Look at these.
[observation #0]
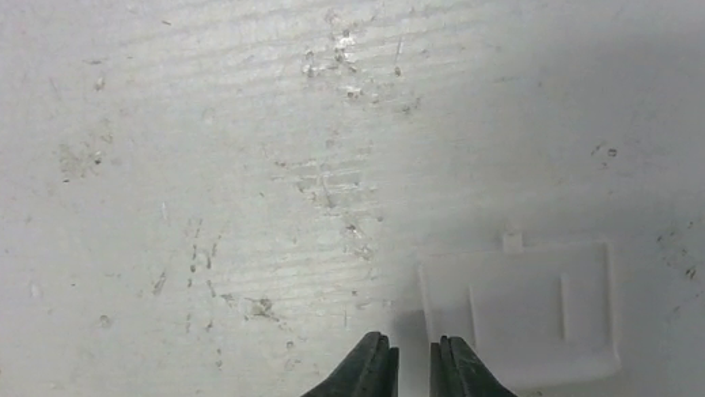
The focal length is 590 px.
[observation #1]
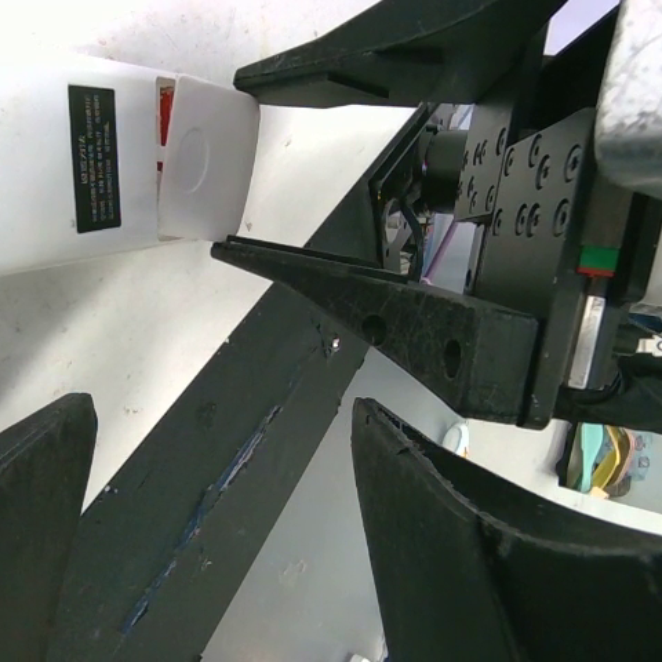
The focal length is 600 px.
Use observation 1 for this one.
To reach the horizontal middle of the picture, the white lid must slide right.
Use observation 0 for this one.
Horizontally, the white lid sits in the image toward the right.
